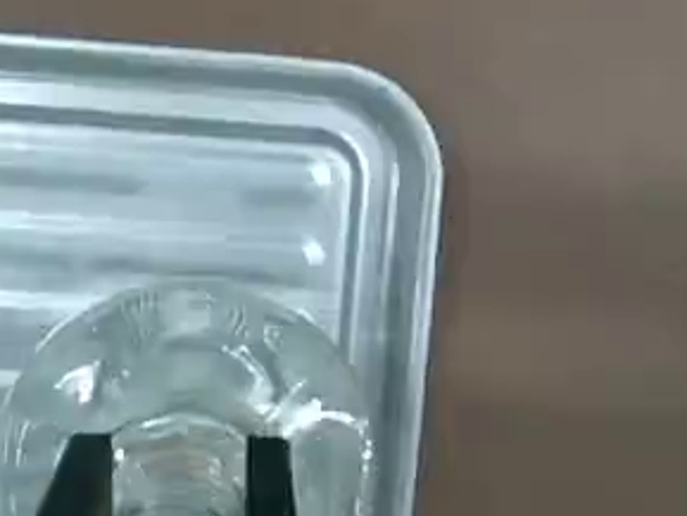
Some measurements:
Operator: Camera-to-pixel column 212, row 443 range?
A. 2.2 centimetres B. 4.4 centimetres C. 8.5 centimetres D. 16.6 centimetres
Robot: D.
Operator: Estimate the camera's range to the ribbed metal tray at column 179, row 139.
A. 36.7 centimetres B. 60.3 centimetres C. 22.4 centimetres D. 13.6 centimetres
Robot: C.
Operator: camera to the alcohol lamp at column 179, row 374 distance pls
A. 20.0 centimetres B. 109.2 centimetres C. 35.2 centimetres D. 62.0 centimetres
Robot: A.
Operator: I need to know: is pixel column 652, row 422 over 60 centimetres from the camera?
A. Yes B. No
Robot: B.
Operator: Range to pixel column 155, row 472?
A. 15.7 centimetres B. 61.5 centimetres C. 39.0 centimetres D. 24.7 centimetres
Robot: A.
